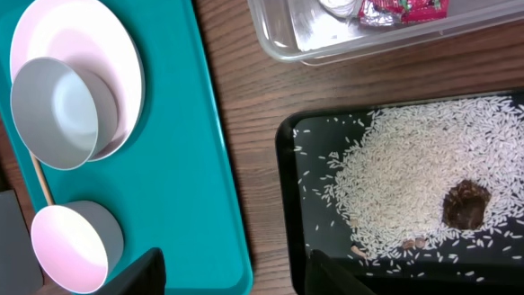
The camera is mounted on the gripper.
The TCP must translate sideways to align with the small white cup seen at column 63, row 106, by 21.2 centimetres left.
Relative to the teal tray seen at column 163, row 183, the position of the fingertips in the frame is lower.
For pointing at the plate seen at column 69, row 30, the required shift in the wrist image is up.
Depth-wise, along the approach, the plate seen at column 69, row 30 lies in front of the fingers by 28.9 centimetres.
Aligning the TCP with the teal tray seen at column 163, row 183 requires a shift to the left.
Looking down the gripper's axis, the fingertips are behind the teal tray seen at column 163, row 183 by 23.1 centimetres.
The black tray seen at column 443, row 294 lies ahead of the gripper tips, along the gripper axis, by 12.1 centimetres.
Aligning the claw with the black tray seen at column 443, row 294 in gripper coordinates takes 19.4 centimetres right and 15.5 centimetres down.
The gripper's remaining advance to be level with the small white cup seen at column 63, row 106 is 27.8 centimetres.
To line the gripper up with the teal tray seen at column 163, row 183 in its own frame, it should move 8.6 centimetres left and 10.0 centimetres down.
